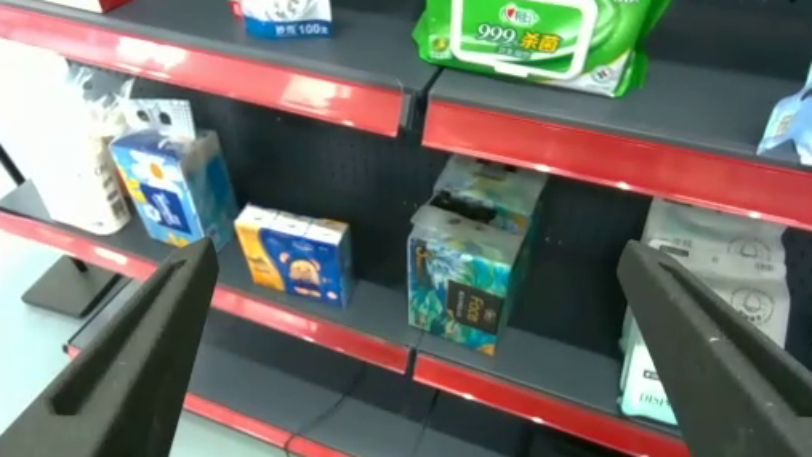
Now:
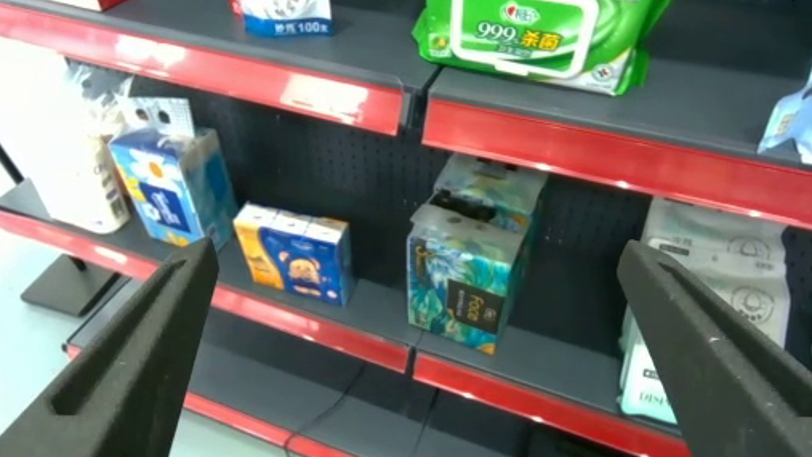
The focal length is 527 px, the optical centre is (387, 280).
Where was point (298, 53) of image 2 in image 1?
[298, 55]
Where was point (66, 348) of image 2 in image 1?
[67, 349]
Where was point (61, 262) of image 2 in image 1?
[62, 263]
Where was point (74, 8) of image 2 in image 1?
[74, 10]
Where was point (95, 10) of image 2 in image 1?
[95, 12]
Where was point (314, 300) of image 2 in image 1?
[314, 301]
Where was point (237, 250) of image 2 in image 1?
[238, 251]
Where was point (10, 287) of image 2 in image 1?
[11, 289]
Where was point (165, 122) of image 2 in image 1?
[166, 124]
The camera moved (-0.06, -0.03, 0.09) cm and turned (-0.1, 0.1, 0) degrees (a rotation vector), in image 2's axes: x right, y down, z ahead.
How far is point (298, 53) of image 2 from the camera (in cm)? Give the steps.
Match in image 1: (298, 55)
Lens distortion: small
With the camera's turn undone = (298, 55) rotated by (0.1, -0.1, 0) degrees = (297, 54)
Parallax in x = 297 - 298 = -1 px, too small to triangulate
Depth by eye: about 49.1 cm
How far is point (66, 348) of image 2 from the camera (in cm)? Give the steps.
Match in image 1: (67, 349)
Lens distortion: small
With the camera's turn undone = (67, 349) rotated by (0.1, -0.1, 0) degrees = (66, 348)
Parallax in x = 66 - 66 = 0 px, too small to triangulate
Depth by eye: about 115.1 cm
